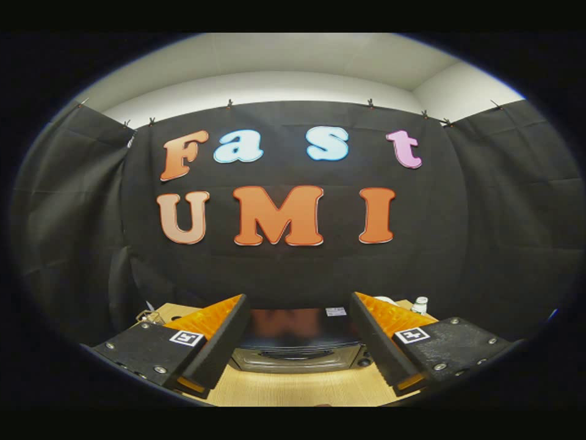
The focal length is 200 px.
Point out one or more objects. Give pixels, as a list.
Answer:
- wooden bench [294,388]

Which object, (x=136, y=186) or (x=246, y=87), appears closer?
(x=136, y=186)

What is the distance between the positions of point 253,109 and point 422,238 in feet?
3.45

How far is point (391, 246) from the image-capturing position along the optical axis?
0.79m

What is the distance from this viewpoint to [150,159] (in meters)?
0.81

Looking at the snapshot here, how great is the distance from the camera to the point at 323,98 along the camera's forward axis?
1.18m

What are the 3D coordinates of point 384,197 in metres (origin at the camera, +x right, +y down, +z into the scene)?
(0.391, -0.116, 0.787)

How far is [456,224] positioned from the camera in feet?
2.55

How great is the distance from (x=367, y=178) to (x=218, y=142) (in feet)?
2.23

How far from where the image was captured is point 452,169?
2.552ft

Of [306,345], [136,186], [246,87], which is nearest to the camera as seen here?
[306,345]

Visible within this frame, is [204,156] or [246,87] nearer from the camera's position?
[204,156]

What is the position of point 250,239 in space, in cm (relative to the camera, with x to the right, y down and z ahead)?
(-17.2, 8.8, 79.4)

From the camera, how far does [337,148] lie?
0.79 meters

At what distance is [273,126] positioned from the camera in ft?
2.60

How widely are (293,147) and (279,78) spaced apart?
0.99 metres

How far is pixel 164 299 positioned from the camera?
0.81 metres

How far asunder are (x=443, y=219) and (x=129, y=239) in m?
1.59
